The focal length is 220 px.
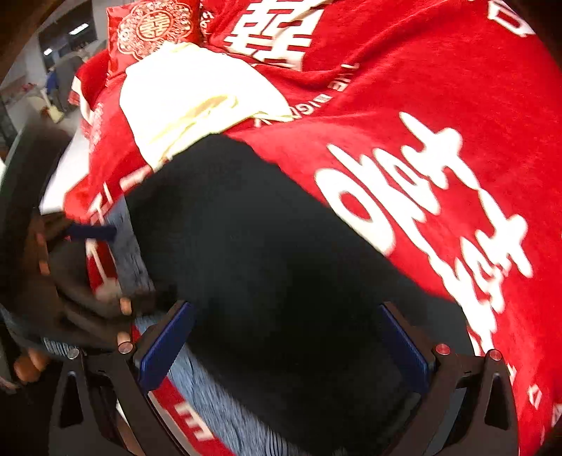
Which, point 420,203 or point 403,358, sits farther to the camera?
point 420,203

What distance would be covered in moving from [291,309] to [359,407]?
0.099m

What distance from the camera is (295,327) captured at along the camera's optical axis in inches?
6.09

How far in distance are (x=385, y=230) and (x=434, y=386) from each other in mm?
192

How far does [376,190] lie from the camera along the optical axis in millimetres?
253

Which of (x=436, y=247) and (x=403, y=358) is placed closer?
(x=403, y=358)

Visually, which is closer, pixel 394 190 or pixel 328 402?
pixel 328 402

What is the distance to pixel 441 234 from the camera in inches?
9.08

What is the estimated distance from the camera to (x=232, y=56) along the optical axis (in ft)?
1.542

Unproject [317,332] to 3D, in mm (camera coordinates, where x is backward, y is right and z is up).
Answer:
(-153, 26, -71)

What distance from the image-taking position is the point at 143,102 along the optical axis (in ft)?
1.098

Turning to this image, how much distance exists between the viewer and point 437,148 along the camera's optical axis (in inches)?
10.30

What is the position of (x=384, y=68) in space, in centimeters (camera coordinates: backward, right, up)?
(-26.9, 18.2, 30.6)

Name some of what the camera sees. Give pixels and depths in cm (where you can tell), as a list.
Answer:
- red embroidered cushion [151, 25]
- pants [266, 253]: 17.8 cm

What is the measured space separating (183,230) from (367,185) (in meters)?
0.219

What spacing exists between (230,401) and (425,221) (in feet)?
0.955

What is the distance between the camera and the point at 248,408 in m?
0.130

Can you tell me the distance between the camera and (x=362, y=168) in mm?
275
